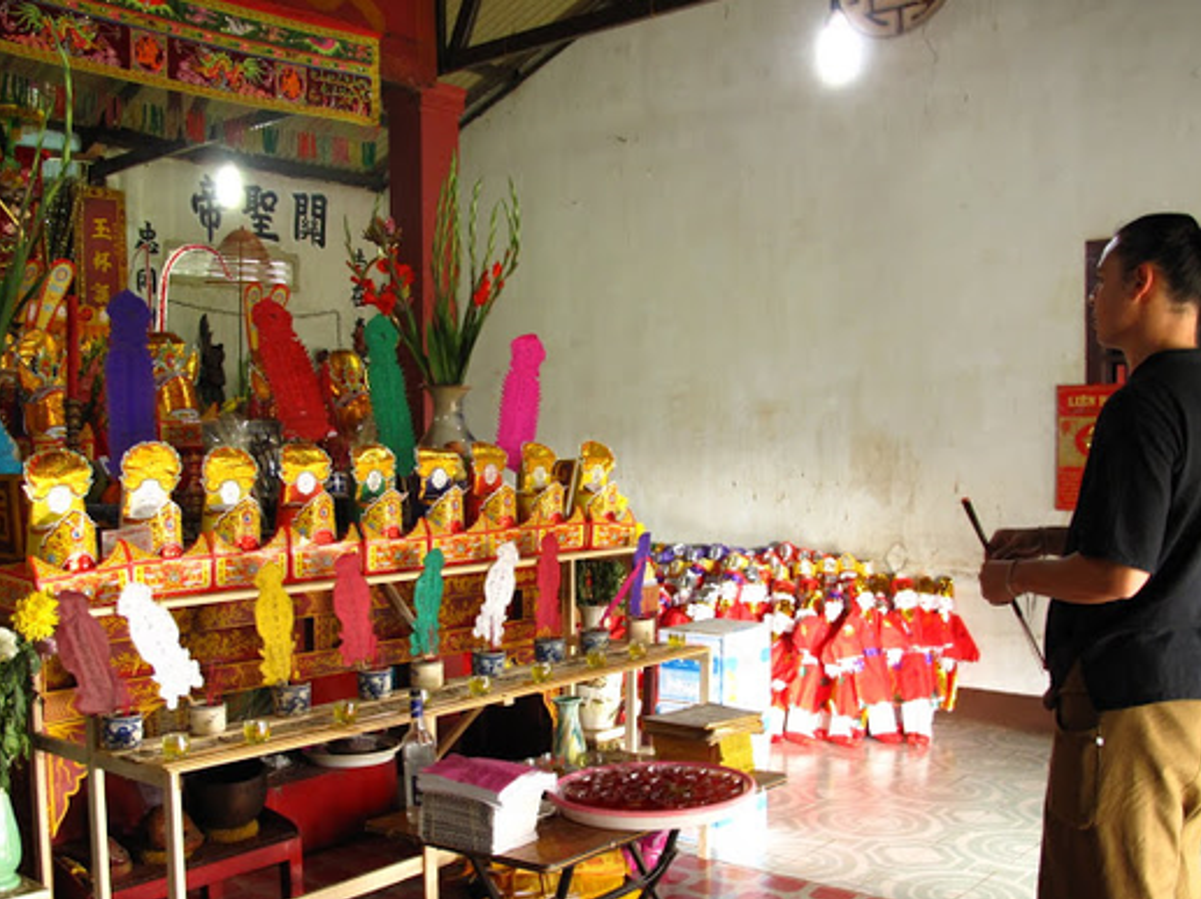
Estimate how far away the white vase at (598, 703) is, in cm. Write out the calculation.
Edges: (598, 678), (598, 732)
Physical size ≈ 18.7 cm
Size in pixels = 732 - 678 = 54 px
Focal length ≈ 1180 px
Depth = focal length × physical size / size in pixels = 1180 × 18.7 / 54 = 408.6 cm
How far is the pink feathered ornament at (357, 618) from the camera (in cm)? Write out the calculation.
Edges: (346, 553), (360, 669)
Physical size ≈ 30.3 cm
Size in pixels = √((360 - 346)² + (669 - 553)²) = 117 px
Depth = focal length × physical size / size in pixels = 1180 × 30.3 / 117 = 305.6 cm
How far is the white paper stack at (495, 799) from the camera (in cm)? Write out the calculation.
Edges: (417, 783), (557, 783)
Physical size ≈ 30.9 cm
Size in pixels = 557 - 417 = 140 px
Depth = focal length × physical size / size in pixels = 1180 × 30.9 / 140 = 260.4 cm
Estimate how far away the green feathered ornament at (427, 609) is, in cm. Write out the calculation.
Edges: (432, 548), (424, 657)
Physical size ≈ 30.2 cm
Size in pixels = √((432 - 424)² + (657 - 548)²) = 109 px
Depth = focal length × physical size / size in pixels = 1180 × 30.2 / 109 = 326.9 cm
